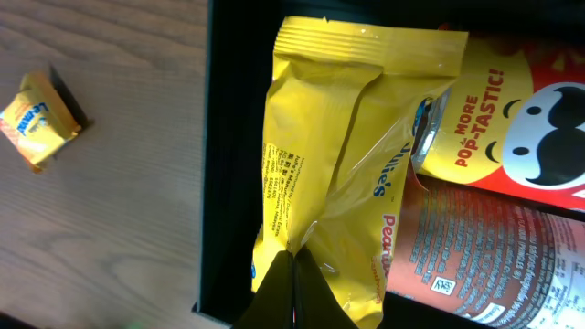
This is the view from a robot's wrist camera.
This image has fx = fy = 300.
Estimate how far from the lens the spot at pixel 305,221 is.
Approximately 8.8 centimetres.
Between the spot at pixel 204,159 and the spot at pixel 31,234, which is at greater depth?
The spot at pixel 31,234.
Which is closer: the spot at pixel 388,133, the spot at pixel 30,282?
The spot at pixel 388,133.
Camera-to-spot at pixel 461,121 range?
Approximately 10.8 centimetres.
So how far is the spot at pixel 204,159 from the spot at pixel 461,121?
Approximately 10.6 centimetres.
